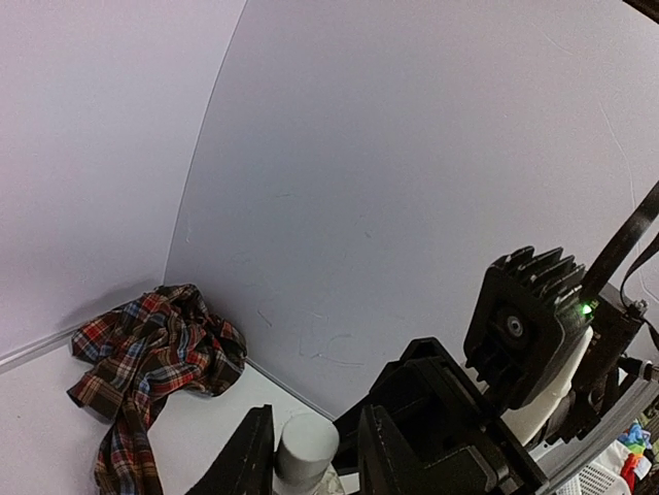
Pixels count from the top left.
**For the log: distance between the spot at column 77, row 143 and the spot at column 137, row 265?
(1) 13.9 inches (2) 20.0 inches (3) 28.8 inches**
(1) 13.9 inches

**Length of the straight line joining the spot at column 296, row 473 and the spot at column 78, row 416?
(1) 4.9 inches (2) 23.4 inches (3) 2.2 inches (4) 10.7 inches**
(2) 23.4 inches

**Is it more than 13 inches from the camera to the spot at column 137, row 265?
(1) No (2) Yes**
(2) Yes

